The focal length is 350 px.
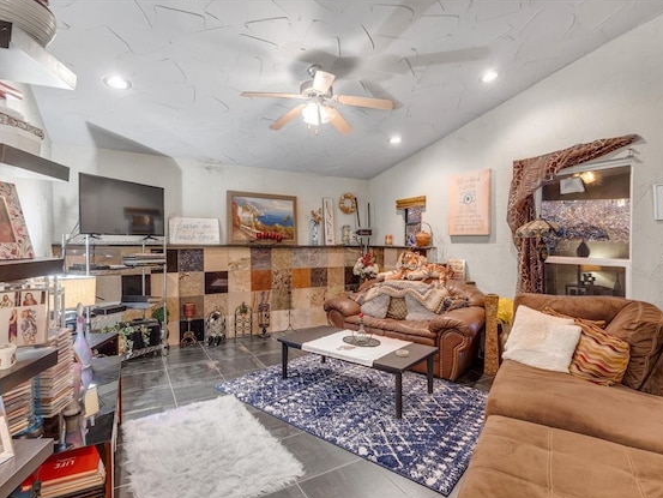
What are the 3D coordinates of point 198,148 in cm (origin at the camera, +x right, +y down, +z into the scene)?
(-168, -128, 449)

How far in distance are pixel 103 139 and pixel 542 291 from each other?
5.16 m

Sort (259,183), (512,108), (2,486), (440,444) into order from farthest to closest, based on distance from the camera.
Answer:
(259,183)
(512,108)
(440,444)
(2,486)

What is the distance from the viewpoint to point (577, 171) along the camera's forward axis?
3.40 metres

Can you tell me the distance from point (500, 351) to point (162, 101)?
4091 millimetres

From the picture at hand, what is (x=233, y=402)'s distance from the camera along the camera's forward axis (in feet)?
9.46

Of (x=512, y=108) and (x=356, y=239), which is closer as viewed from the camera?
(x=512, y=108)

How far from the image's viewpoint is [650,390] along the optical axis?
201 cm

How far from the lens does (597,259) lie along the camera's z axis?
10.8 ft

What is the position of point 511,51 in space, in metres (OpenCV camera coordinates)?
(1.61, -1.77, 3.06)

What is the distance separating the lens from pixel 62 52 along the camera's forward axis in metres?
2.65

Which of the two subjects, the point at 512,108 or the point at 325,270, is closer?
the point at 512,108

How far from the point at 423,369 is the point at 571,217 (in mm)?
2171

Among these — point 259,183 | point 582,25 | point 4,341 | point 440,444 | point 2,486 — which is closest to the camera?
point 2,486

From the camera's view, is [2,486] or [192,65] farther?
[192,65]

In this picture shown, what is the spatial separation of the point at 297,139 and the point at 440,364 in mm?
3177

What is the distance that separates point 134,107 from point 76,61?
0.73 meters

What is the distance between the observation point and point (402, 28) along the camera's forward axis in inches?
104

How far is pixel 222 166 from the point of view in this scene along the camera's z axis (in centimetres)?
506

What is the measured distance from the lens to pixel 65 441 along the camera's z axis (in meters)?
1.50

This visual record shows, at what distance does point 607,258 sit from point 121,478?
164 inches

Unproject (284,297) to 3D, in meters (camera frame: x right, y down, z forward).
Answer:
(-0.70, 0.73, 5.32)

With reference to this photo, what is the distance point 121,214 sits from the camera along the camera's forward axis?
391cm
